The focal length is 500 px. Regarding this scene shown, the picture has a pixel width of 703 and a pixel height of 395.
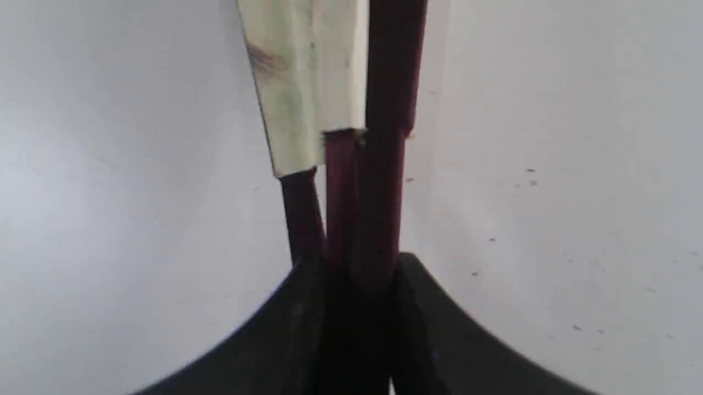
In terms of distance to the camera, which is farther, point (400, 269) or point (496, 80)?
point (496, 80)

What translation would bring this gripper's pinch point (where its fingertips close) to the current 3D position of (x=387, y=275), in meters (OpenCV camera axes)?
(0.007, -0.005, -0.005)

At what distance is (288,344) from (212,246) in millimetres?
119

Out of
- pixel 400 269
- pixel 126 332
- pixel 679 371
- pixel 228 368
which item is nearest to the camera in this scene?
pixel 228 368

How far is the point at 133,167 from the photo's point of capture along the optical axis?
0.634 ft

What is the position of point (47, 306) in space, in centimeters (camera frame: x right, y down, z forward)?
(-11.7, 5.1, 18.9)

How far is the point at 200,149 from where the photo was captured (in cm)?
19.1

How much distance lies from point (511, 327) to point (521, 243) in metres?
0.028

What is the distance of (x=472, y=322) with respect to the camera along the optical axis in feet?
0.274

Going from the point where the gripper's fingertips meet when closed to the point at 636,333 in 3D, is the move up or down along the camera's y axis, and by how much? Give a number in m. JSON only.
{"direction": "down", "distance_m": 0.024}

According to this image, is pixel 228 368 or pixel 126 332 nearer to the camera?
pixel 228 368

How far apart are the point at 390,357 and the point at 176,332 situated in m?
0.107

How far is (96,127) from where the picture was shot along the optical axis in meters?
0.198

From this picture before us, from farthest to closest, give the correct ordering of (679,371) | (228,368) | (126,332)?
(126,332) > (679,371) > (228,368)

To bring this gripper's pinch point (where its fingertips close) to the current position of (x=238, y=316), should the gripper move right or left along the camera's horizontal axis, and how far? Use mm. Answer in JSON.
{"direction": "left", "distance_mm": 43}

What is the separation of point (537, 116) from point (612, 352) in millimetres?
82

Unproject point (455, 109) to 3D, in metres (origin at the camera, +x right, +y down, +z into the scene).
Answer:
(0.036, -0.022, 0.181)

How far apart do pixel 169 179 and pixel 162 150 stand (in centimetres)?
1.2

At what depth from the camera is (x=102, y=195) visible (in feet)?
0.634

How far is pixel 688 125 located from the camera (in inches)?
6.72

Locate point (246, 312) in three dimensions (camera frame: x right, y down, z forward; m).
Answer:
(-0.040, 0.051, 0.180)

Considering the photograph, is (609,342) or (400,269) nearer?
(400,269)

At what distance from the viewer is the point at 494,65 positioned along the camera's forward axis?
0.182 meters

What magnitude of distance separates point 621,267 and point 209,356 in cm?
14.5

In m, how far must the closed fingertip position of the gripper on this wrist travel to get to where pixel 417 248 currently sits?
0.058

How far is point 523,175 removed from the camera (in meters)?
0.175

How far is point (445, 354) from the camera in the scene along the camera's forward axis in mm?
72
